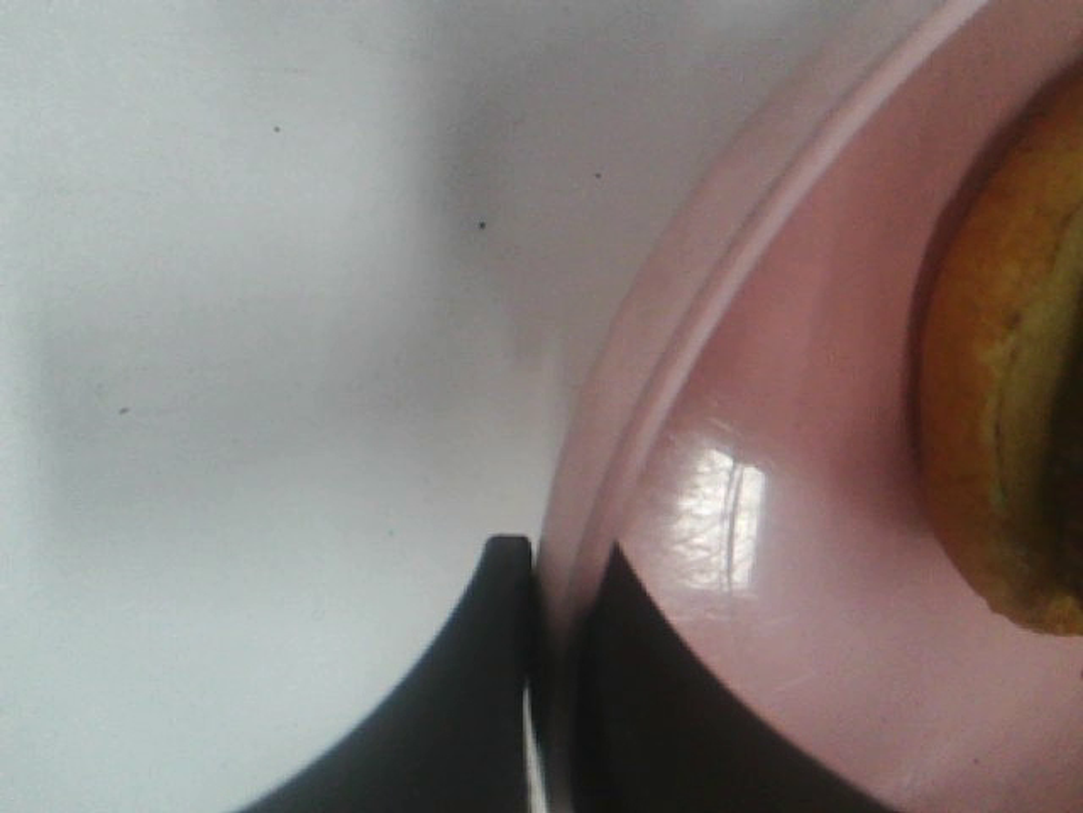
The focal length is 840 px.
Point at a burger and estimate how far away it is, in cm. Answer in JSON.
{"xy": [1011, 380], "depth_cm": 11.9}
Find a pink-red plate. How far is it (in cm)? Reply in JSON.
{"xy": [797, 510], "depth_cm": 12.9}
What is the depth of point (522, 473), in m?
0.170
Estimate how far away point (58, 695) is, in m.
0.150
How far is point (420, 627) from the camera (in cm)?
17.3
